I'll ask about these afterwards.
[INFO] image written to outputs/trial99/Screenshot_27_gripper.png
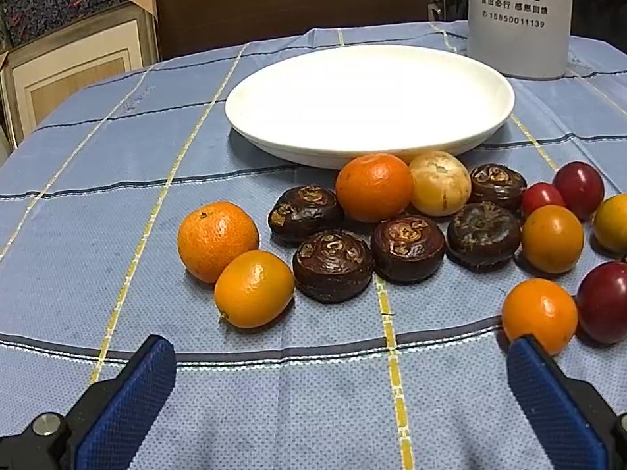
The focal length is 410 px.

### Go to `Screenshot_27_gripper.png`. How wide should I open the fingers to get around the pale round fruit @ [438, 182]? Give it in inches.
1.4 in.

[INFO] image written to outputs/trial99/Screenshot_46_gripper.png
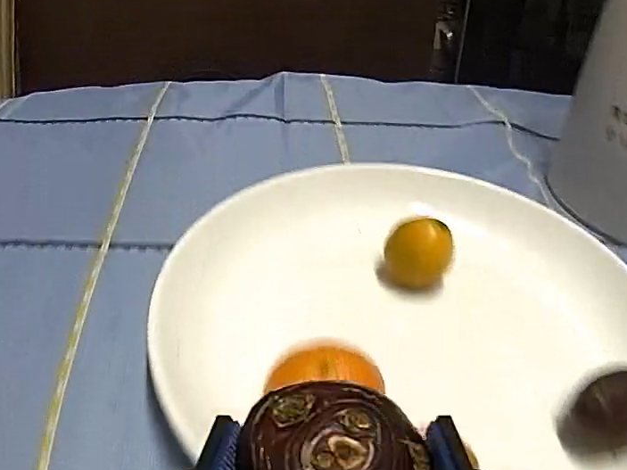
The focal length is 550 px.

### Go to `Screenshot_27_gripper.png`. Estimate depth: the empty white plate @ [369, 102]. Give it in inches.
15.2 in.

